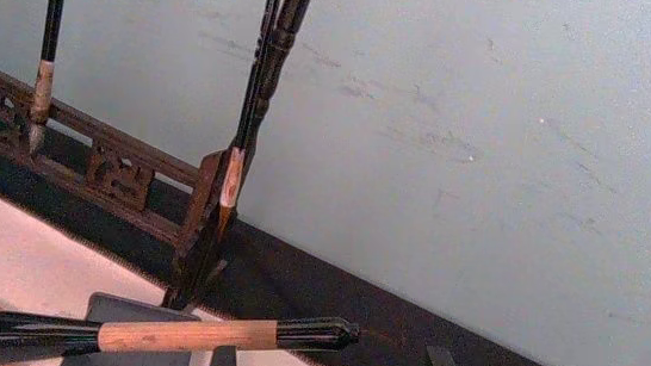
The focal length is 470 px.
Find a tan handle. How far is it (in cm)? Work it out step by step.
Location: (119, 336)
Edges: (98, 337), (275, 335)
Size in pixels = √((275 − 98)² + (337 − 335)²) = 177 px
True size ≈ 8.1 cm
Distance from the camera = focal length × true size / size in pixels = 470 × 8.1 / 177 = 21.5 cm
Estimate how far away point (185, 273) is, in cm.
30.0
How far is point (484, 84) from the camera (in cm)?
38.8
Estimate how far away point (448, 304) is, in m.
0.464
